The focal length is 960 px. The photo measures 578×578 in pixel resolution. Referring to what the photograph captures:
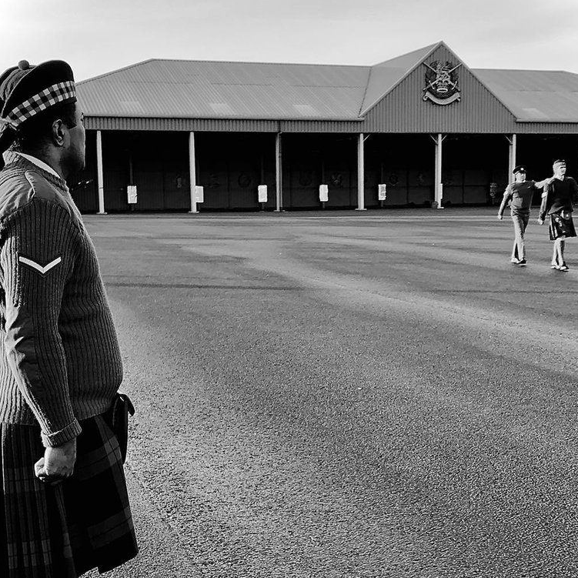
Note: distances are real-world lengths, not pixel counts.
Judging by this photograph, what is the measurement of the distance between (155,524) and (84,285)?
88.1 inches

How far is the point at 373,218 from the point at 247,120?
382 inches

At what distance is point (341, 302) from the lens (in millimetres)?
12210

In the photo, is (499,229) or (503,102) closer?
(499,229)

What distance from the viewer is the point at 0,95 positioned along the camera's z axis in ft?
8.83

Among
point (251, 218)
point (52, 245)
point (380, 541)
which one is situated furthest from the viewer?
point (251, 218)

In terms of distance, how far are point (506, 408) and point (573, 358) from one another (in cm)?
207

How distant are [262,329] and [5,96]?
7587 millimetres

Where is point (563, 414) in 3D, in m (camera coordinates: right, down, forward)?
(1.93, 0.88, 6.64)

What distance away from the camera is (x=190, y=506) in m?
4.86

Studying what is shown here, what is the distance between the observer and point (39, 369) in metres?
2.49

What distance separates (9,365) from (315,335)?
732cm

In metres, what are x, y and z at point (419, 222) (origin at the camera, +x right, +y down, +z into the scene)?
(4.64, -2.38, 34.33)

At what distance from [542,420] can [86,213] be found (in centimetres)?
4115

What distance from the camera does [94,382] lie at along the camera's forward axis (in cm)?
272

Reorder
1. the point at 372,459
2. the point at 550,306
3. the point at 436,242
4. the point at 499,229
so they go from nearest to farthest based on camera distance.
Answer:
1. the point at 372,459
2. the point at 550,306
3. the point at 436,242
4. the point at 499,229

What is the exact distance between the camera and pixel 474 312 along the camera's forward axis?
446 inches

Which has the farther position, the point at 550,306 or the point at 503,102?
the point at 503,102

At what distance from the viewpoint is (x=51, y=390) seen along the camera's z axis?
251 cm

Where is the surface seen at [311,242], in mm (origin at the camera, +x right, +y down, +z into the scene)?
(540, -1108, 23206)

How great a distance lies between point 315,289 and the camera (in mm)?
13657

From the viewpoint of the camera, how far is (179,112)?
43.9 metres
